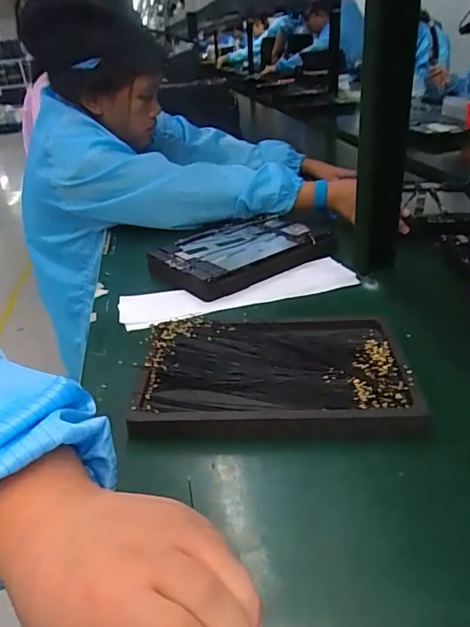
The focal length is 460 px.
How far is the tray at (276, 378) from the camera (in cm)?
44.1
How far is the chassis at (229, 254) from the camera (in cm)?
68.2
